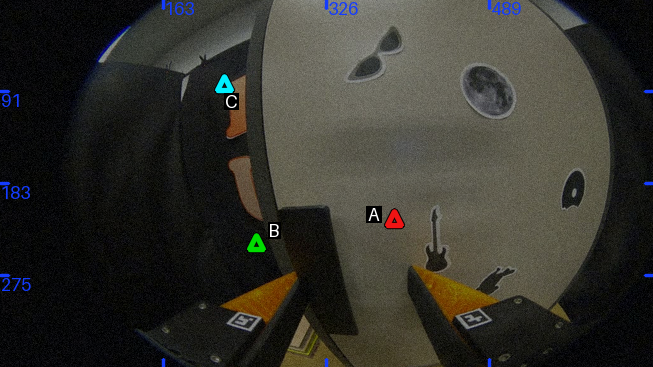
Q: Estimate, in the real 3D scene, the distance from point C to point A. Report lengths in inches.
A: 36
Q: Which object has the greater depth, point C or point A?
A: point C
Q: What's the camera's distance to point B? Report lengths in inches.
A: 30
